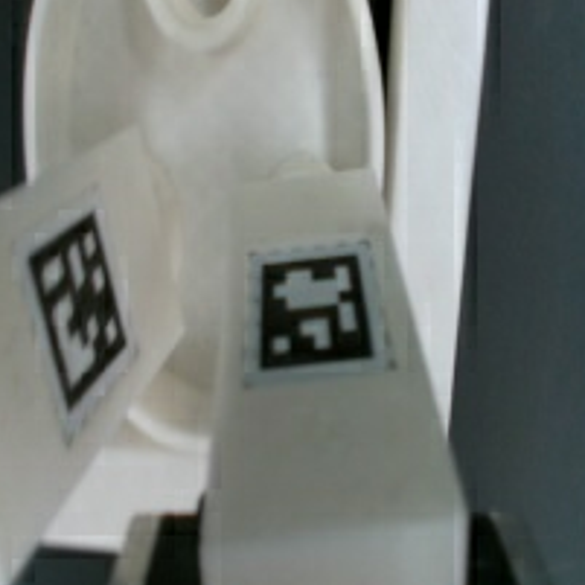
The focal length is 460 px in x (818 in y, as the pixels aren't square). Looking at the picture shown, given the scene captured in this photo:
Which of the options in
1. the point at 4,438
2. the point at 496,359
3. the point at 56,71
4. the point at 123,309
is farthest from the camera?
the point at 496,359

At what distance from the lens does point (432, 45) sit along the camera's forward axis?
0.394ft

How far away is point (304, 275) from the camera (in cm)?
8.8

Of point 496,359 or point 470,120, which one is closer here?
point 470,120

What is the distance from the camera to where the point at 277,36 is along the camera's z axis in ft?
0.46

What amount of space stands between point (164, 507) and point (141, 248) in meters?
0.05

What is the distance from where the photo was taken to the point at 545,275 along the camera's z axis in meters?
0.16

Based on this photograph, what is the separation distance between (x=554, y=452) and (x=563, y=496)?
1.1 centimetres

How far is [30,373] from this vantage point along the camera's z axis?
0.298 feet

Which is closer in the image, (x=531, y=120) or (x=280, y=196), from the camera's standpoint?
(x=280, y=196)

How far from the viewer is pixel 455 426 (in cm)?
16.6

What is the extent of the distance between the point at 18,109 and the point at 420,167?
0.435ft

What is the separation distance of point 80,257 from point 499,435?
5.55 inches

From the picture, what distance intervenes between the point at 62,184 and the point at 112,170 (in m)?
0.02

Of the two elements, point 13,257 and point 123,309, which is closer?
point 13,257

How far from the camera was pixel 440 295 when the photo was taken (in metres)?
0.13

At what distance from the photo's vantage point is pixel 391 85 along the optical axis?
12.5cm

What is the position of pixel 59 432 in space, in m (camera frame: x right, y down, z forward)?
(-0.048, 0.016, 0.095)

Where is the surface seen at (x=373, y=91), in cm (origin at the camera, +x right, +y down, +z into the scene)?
(2.2, -3.1, 12.6)

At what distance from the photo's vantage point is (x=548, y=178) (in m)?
0.15

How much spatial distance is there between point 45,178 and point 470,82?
0.10 metres

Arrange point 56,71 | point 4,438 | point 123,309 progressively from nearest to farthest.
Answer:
point 4,438, point 123,309, point 56,71

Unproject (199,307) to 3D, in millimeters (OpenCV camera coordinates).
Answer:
(-32, 3, 156)
